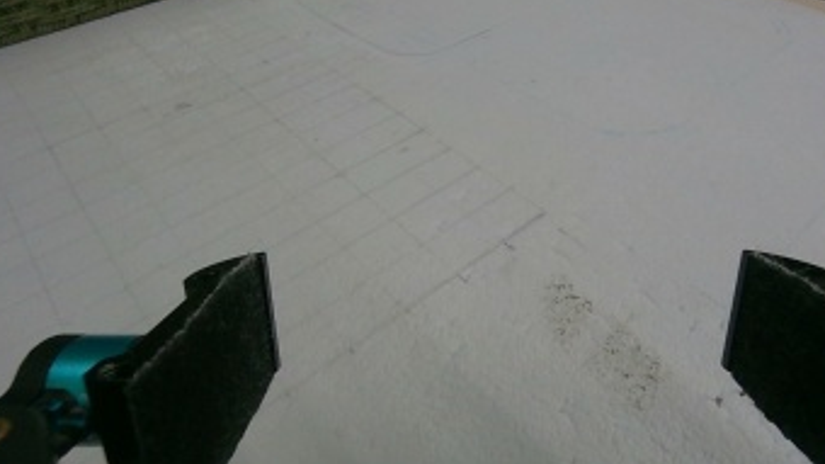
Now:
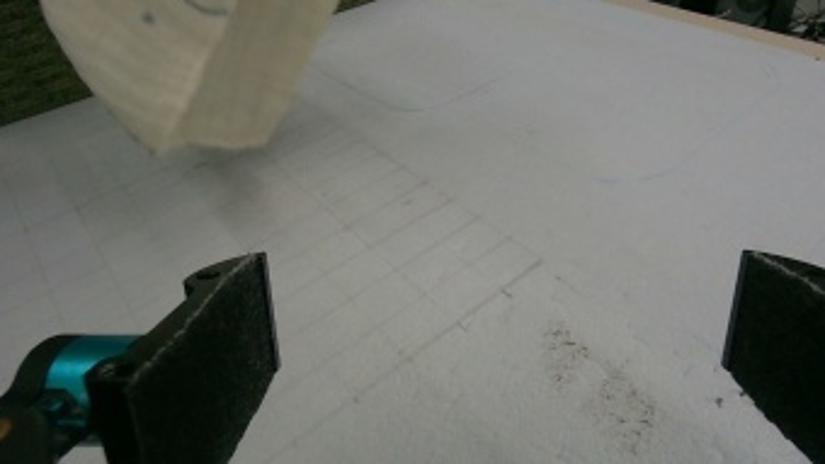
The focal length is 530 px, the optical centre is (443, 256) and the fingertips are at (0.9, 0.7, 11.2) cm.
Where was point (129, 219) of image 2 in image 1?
[107, 161]
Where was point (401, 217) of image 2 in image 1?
[397, 165]
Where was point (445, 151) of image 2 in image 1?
[443, 98]
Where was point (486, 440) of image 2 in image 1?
[487, 393]
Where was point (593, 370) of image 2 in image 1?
[597, 324]
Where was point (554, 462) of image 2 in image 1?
[557, 416]
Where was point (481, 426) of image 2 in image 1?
[482, 379]
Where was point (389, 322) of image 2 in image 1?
[385, 272]
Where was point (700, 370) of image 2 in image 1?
[705, 326]
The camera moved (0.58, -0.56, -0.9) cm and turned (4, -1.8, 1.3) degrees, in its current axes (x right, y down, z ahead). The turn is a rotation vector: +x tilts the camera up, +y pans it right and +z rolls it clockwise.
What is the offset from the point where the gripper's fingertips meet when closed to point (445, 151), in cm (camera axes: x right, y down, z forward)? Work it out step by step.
Same point in image 1: (443, 98)
Lens distortion: small
Corrected for the turn = (443, 98) rotated by (-4, 1.8, -1.3) degrees = (456, 137)
Shift in y = 137 - 151 = -14 px
Pixels from centre = 137 - 256 = -119 px
Depth = (focal length × move down - pixels from centre × move ahead) / shift = (530 × (-0.56) - (-119) × (-0.9)) / (-14) = (-296.8 - 107.1) / (-14) = -403.9 / (-14) = 28.8 cm
Right of the camera = (x - centre x) × depth / focal length = (445 - 443) × 28.8 / 530 = 0.1 cm
Down from the camera = (y - centre y) × depth / focal length = (151 - 256) × 28.8 / 530 = -5.7 cm
From the fingertips = (right, down, depth) - fingertips = (0.1, -5.7, 28.8) - (0.9, 0.7, 11.2) = (-0.8, -6.4, 17.6) cm
Is that point where the fingertips would close? no
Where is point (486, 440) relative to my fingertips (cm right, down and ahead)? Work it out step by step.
Same point in image 1: (487, 393)
Lens distortion: small
Corrected for the turn = (487, 393) rotated by (-4, 1.8, -1.3) degrees = (509, 433)
Shift in x = 509 - 486 = 23 px
Pixels from centre = 509 - 443 = 66 px
Depth = (focal length × move right - pixels from centre × move ahead) / shift = (530 × 0.58 - 66 × (-0.9)) / 23 = (307.4 - (-59.4)) / 23 = 366.8 / 23 = 15.9 cm
Right of the camera = (x - centre x) × depth / focal length = (486 - 443) × 15.9 / 530 = 1.3 cm
Down from the camera = (y - centre y) × depth / focal length = (440 - 256) × 15.9 / 530 = 5.5 cm
From the fingertips = (right, down, depth) - fingertips = (1.3, 5.5, 15.9) - (0.9, 0.7, 11.2) = (0.4, 4.8, 4.7) cm
Is that point where the fingertips would close? no
